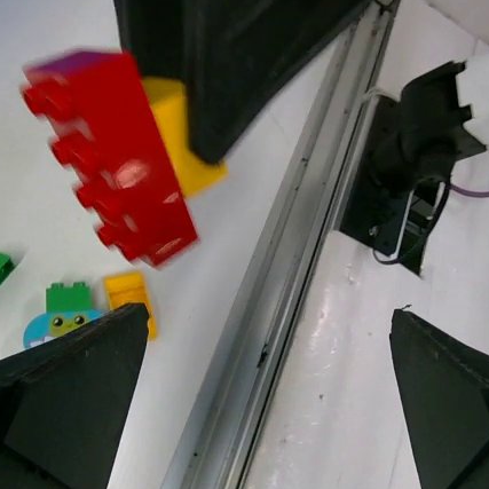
> Direction check: does moving the yellow brick at 196,176 to the green lego at 61,298 mean going left or right in the image?
A. left
B. right
A.
> If the yellow brick at 196,176 stays put, which way does the red lego at 89,92 go to reach it, right or left?
A. right
B. left
A.
> Which is it for the red lego at 89,92 to reach the green lego at 61,298: farther from the camera, or closer to it?
A. closer
B. farther
B.
> As seen in the frame, should the green lego at 61,298 be carried up or down to reach the red lego at 89,92?
A. down
B. up
B.
> In the displayed image, does the green lego at 61,298 lie down or up relative to the yellow brick at 196,176?
A. up
B. down
B.
> i need to know: does the yellow brick at 196,176 go farther from the camera or closer to the camera when it's moved to the green lego at 61,298?
A. closer
B. farther
B.
